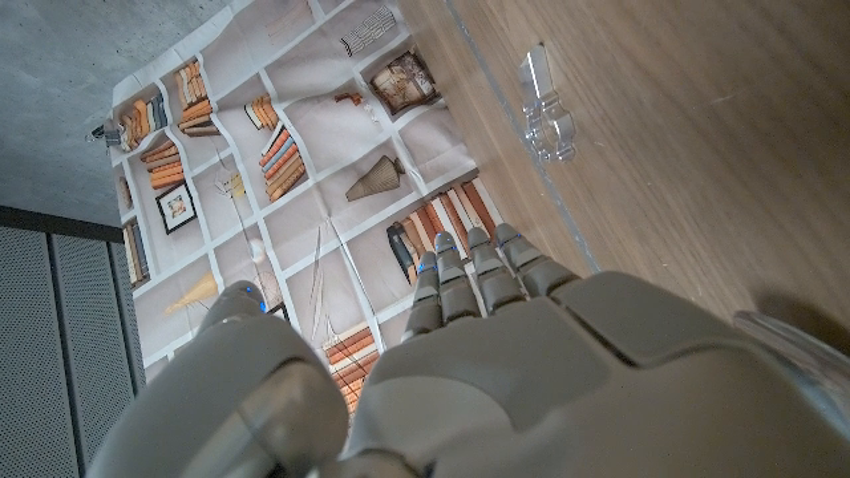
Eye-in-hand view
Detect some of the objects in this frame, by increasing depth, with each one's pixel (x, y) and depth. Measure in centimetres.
clear plastic object: [550, 132]; 23.0 cm
bookshelf print curtain: [280, 146]; 70.3 cm

